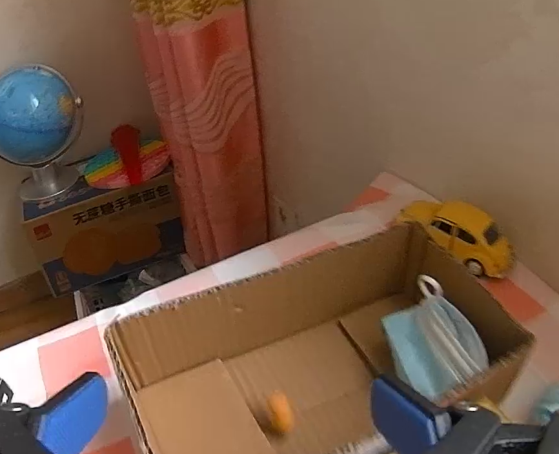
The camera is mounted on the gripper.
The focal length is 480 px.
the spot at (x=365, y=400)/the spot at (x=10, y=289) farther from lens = spot at (x=10, y=289)
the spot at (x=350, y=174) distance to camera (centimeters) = 65
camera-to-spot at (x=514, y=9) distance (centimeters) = 32
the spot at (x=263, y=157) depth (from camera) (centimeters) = 89
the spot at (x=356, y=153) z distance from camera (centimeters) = 61
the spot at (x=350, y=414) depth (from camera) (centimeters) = 29
